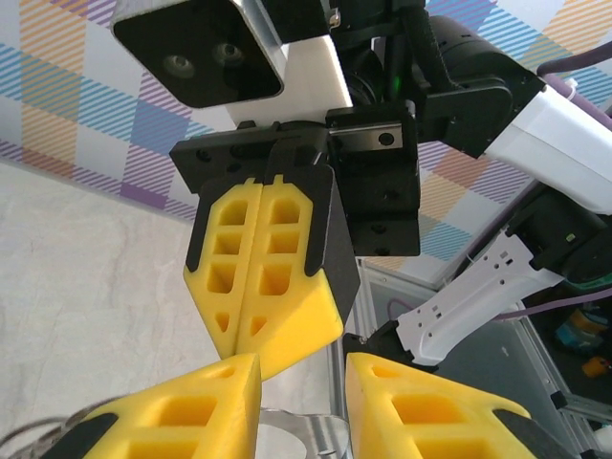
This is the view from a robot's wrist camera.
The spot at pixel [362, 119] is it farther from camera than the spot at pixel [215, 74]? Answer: Yes
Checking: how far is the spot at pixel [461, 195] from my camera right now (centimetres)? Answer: 73.8
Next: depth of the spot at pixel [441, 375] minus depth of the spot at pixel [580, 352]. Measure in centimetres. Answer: -171.5
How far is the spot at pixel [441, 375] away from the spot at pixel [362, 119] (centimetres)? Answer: 66.8
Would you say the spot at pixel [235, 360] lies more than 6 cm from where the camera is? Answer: Yes
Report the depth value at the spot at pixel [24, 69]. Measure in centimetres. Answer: 58.7
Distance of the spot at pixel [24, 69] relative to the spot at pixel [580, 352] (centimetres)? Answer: 307.4
